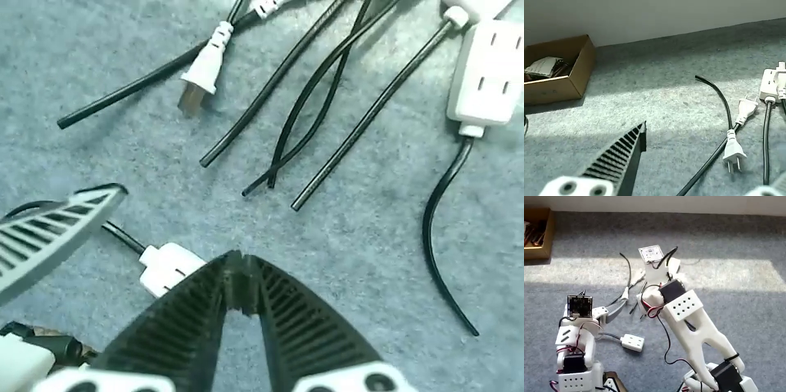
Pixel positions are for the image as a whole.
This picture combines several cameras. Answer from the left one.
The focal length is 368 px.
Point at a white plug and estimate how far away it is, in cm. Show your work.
Location: (167, 268)
Endpoints: (141, 282), (185, 249)
Apparent span = sqrt((185 - 141)**2 + (282 - 249)**2) = 55 px
Actual span ~ 3.1 cm
Distance from the camera = focal length * actual span / apparent span = 368 * 3.1 / 55 = 20.7 cm
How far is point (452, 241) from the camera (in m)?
0.217
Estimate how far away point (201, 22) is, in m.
0.212
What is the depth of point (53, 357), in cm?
22.1
